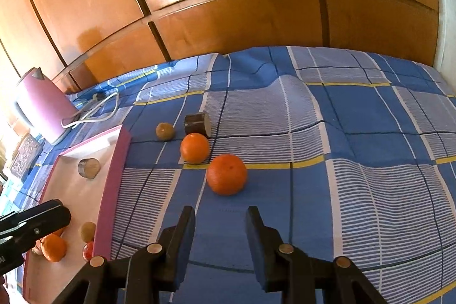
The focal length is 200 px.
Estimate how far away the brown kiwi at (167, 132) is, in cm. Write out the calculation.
Real size ≈ 2.9 cm
Opposite edges: (155, 132), (175, 132)
Size in the image = 175 - 155 = 20 px
Depth = focal length * real size / size in the image = 200 * 2.9 / 20 = 29.0 cm
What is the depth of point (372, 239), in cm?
11.1
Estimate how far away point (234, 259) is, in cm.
14.8
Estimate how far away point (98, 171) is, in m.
0.27
